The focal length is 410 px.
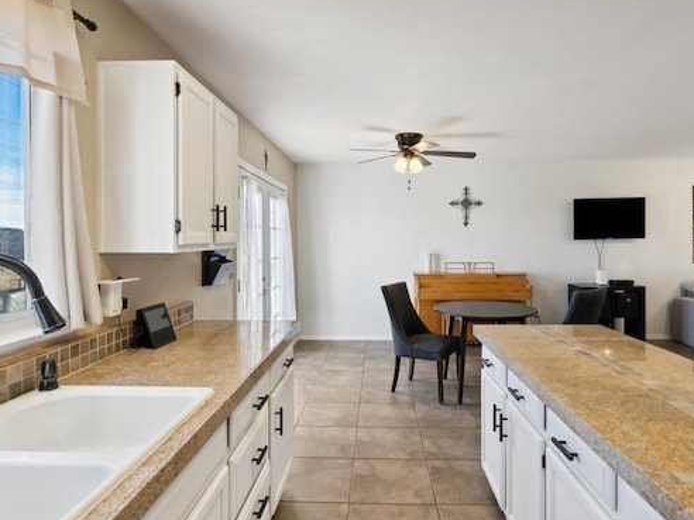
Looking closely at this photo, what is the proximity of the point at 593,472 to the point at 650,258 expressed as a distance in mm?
5323

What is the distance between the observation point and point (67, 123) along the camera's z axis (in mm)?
1433

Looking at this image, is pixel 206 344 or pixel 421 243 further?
pixel 421 243

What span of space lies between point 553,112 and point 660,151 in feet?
7.72

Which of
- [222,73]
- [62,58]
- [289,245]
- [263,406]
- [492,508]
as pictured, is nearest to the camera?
[62,58]

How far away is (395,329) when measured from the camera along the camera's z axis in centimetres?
351

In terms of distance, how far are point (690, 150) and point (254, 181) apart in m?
4.89

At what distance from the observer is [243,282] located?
11.5 feet

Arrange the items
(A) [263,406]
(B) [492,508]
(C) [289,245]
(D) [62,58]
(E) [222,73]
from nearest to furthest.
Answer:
1. (D) [62,58]
2. (A) [263,406]
3. (B) [492,508]
4. (E) [222,73]
5. (C) [289,245]

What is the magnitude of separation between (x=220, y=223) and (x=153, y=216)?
0.49 meters

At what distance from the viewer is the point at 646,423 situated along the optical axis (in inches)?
39.1

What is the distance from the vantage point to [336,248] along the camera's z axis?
18.1ft

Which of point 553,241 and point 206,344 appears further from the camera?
point 553,241

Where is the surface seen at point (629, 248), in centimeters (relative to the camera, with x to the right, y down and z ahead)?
(376, -15, 515)

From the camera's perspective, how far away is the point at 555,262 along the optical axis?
524 cm

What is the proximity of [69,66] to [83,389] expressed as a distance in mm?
1044

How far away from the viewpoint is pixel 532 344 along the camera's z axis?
1823 mm

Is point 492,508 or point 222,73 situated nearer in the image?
point 492,508

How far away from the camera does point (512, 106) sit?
10.2 ft

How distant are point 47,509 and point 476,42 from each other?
2476 mm

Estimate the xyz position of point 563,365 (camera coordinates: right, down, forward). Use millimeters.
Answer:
(829, 403, 1497)

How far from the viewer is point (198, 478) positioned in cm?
106

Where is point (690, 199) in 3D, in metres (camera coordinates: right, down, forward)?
(4.51, -0.80, 5.05)
